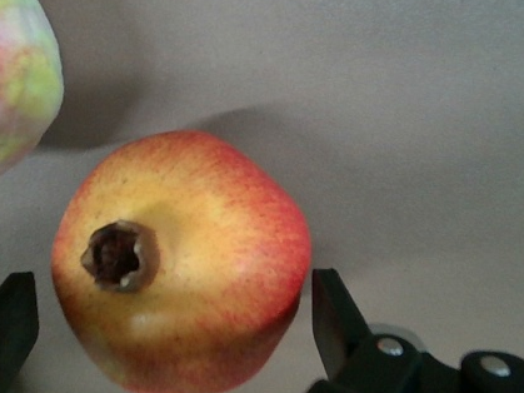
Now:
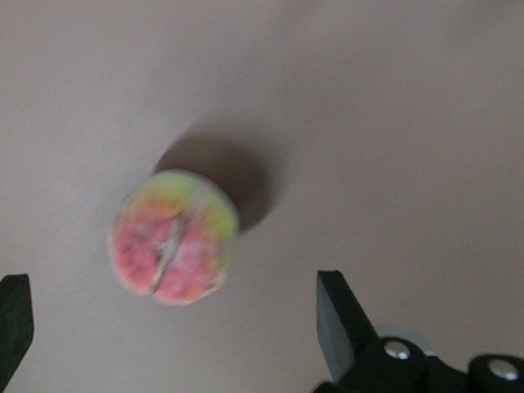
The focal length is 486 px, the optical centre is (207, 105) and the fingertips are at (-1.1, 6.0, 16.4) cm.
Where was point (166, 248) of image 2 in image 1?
out of view
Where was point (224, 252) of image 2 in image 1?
[4, 137]
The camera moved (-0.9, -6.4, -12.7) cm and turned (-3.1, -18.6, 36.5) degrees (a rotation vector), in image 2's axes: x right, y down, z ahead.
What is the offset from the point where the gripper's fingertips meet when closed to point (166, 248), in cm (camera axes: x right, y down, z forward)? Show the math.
Match in image 1: out of view, so can't triangulate
Estimated depth ≈ 27.1 cm
Right of the camera = (x − centre x) × depth / focal length = (166 − 207) × 27.1 / 486 = -2.3 cm
Down from the camera = (y − centre y) × depth / focal length = (248 − 105) × 27.1 / 486 = 8.0 cm
From the fingertips = (right, down, depth) − fingertips = (-2.3, 8.0, 27.1) − (-1.1, 6.0, 16.4) = (-1.2, 2.0, 10.7) cm
Between the fingers? no
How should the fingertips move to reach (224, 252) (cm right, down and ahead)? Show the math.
Match in image 1: (4, 137)
Lens distortion: small
Without the rotation = (4, 137) rotated by (3.1, 18.6, -36.5) degrees = (209, 170)
Disparity in y = 170 − 252 = -82 px
Pixels from centre = 170 − 105 = 65 px
Depth = (focal length × move down − pixels from centre × move ahead) / disparity = (486 × (-6.4) − 65 × (-12.7)) / (-82) = (-3110.4 − (-825.5)) / (-82) = -2284.9 / (-82) = 27.9 cm
Right of the camera = (x − centre x) × depth / focal length = (224 − 207) × 27.9 / 486 = 1.0 cm
Down from the camera = (y − centre y) × depth / focal length = (252 − 105) × 27.9 / 486 = 8.4 cm
From the fingertips = (right, down, depth) − fingertips = (1.0, 8.4, 27.9) − (-1.1, 6.0, 16.4) = (2.1, 2.4, 11.5) cm
Between the fingers? no
